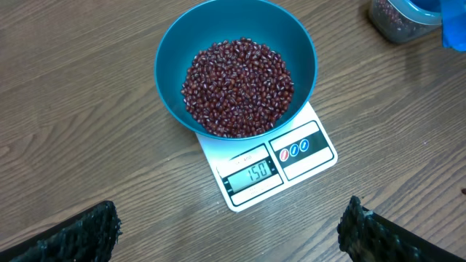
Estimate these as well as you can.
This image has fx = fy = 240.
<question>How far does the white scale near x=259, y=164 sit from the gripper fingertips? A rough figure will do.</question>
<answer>Around 203 millimetres, I'd say.</answer>
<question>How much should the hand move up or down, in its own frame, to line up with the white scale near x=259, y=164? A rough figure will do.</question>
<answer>Move the gripper 95 millimetres down.</answer>
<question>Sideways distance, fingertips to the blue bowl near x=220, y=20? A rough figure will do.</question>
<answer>Estimate: 16 millimetres left.</answer>
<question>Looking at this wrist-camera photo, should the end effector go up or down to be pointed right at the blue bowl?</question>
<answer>Looks like up.</answer>
